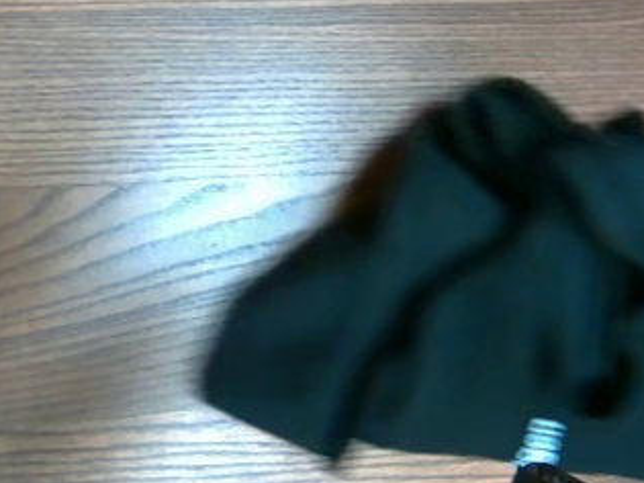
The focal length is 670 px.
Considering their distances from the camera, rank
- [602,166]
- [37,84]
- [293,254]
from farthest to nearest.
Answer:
[602,166]
[293,254]
[37,84]

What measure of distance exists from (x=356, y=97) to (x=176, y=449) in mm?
211

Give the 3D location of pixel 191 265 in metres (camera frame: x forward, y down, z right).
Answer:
(0.342, 0.012, -0.069)

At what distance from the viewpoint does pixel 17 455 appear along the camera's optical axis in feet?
1.03

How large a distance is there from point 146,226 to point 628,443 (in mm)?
296

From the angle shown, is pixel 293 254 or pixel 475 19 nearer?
pixel 293 254

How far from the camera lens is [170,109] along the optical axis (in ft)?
1.11

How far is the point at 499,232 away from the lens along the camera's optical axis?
0.37 m

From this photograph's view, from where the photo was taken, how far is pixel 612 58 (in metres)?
0.41

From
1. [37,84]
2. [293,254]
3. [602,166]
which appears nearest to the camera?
[37,84]

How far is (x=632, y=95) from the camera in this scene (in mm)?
419

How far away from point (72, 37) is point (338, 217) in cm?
16.8

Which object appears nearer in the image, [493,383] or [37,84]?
[37,84]

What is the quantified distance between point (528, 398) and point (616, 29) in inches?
8.47

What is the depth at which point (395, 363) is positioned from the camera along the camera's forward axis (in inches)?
13.87

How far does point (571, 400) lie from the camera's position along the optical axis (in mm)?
388

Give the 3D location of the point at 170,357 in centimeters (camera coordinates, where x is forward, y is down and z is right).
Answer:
(33.8, 6.0, -7.9)

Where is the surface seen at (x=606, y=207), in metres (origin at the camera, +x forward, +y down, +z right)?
(0.380, -0.017, 0.145)

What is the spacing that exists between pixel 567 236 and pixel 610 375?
0.09 m

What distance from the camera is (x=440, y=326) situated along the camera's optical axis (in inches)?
13.93

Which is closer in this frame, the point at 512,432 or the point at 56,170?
the point at 56,170

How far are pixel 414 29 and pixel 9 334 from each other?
270 millimetres

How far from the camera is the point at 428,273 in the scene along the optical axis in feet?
1.17
